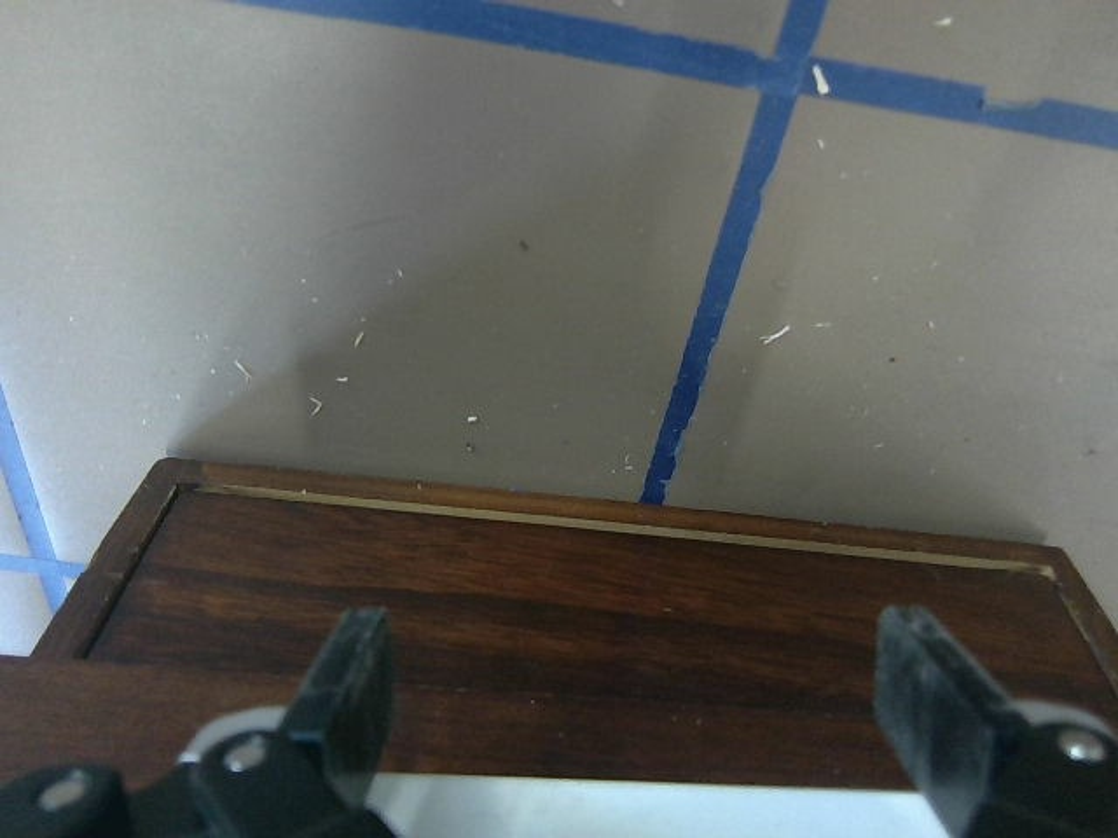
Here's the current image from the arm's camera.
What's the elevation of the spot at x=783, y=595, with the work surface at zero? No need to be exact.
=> approx. 4 cm
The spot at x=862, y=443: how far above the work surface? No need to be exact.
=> approx. 0 cm
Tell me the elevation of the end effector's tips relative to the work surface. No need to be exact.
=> approx. 12 cm
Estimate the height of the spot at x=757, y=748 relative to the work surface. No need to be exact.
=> approx. 12 cm
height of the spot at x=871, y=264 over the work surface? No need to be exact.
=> approx. 0 cm
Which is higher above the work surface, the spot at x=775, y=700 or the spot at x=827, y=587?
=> the spot at x=775, y=700
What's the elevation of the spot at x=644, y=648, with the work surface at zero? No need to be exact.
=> approx. 7 cm
